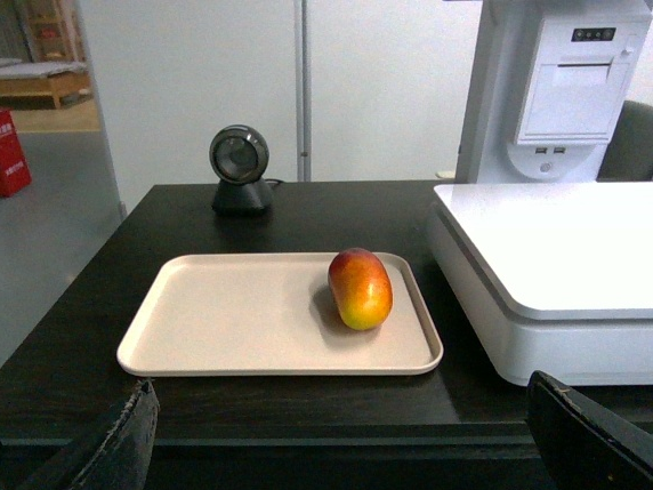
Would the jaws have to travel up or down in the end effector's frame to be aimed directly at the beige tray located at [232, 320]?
Down.

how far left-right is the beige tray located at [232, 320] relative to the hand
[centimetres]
Left by 7.7 centimetres.

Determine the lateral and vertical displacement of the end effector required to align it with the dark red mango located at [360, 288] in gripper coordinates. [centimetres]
Right by 5.2 centimetres, down by 15.9 centimetres.

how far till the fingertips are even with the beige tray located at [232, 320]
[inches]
Around 12.8 inches.

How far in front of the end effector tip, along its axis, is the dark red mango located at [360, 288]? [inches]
Around 12.0 inches.

